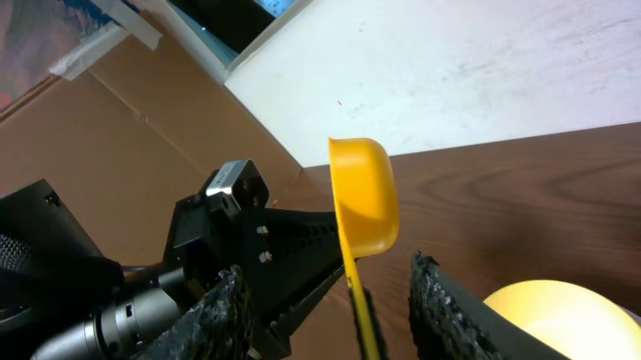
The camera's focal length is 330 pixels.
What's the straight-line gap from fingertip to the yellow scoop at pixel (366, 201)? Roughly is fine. 0.06 m
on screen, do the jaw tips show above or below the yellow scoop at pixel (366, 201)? below
